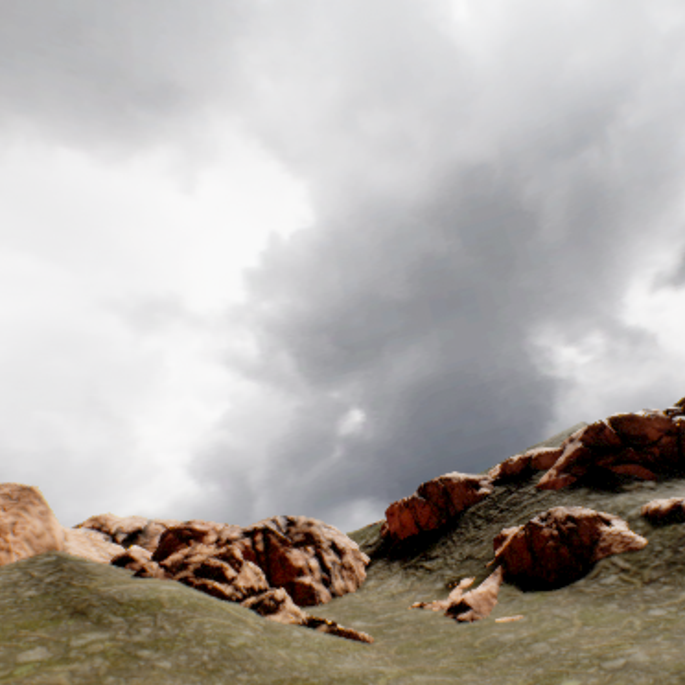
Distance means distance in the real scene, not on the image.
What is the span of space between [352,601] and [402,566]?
5.16 metres

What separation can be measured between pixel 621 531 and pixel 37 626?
23.9 metres

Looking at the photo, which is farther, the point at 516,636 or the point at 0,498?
the point at 0,498

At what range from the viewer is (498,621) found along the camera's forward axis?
2284 centimetres

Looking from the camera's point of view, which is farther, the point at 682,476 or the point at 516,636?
the point at 682,476

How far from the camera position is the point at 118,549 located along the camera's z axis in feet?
195

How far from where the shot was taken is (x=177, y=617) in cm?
2073

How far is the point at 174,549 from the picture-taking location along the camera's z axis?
114 ft

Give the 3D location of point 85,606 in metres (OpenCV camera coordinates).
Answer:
(-8.75, 9.37, 21.40)

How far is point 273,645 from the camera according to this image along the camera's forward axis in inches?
764

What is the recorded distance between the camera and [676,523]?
25108 millimetres

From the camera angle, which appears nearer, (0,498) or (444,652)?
(444,652)

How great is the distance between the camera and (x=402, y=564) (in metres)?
35.8

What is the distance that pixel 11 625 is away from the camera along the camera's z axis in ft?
67.3

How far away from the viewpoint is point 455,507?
130ft

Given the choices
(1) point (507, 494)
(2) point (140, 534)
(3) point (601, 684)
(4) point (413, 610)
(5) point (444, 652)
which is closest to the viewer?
(3) point (601, 684)

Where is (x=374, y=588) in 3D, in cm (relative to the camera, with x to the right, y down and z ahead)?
(203, 1461, 3370)

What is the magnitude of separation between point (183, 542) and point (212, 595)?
10.6 meters

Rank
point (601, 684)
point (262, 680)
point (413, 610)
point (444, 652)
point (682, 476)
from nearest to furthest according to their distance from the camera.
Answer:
point (601, 684), point (262, 680), point (444, 652), point (413, 610), point (682, 476)

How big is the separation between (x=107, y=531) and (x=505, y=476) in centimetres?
4506

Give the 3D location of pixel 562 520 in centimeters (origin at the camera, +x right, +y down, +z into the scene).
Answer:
(1107, 909, 2781)

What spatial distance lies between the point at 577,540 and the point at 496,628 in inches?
292

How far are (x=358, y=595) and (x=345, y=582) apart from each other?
172cm
